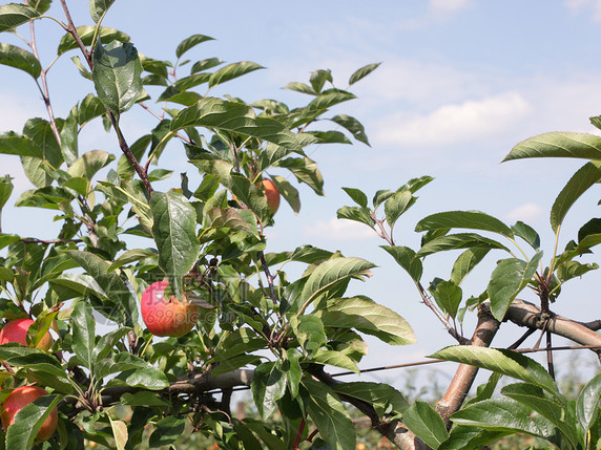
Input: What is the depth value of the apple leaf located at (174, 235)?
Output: approx. 87.6 centimetres
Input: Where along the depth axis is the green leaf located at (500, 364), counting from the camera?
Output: approx. 86.6 centimetres
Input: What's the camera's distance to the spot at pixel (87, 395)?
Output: approx. 102.7 centimetres
